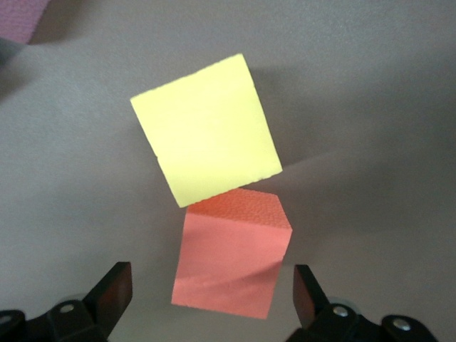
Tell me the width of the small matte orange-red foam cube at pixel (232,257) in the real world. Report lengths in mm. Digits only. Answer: 57
